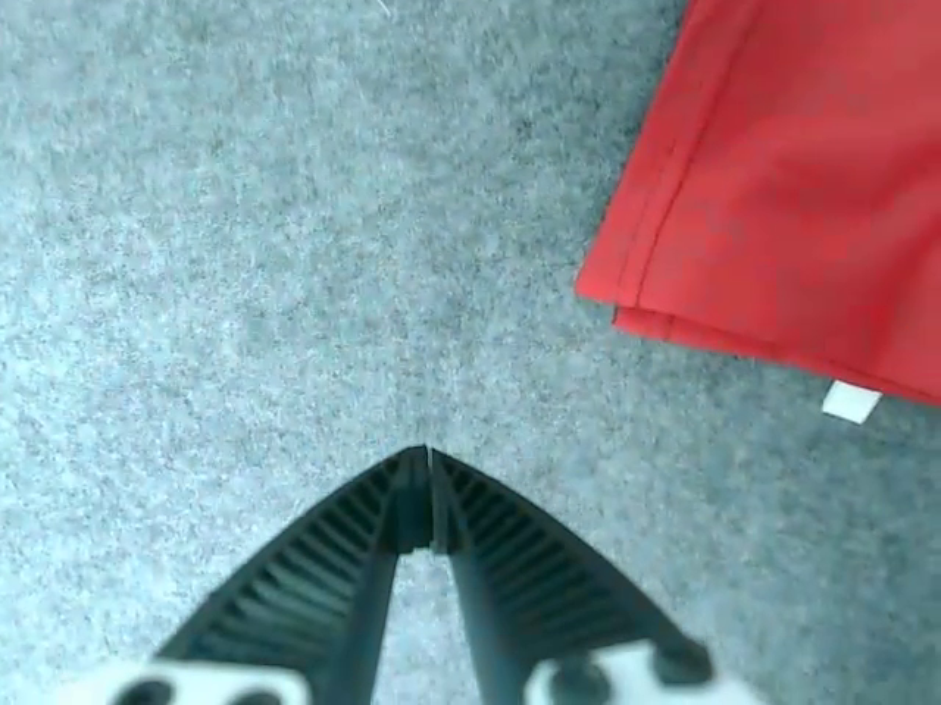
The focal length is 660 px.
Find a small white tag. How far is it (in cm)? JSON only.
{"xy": [852, 401], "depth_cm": 22.2}
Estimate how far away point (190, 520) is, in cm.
25.5
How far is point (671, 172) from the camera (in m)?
0.21
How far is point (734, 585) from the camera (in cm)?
23.7
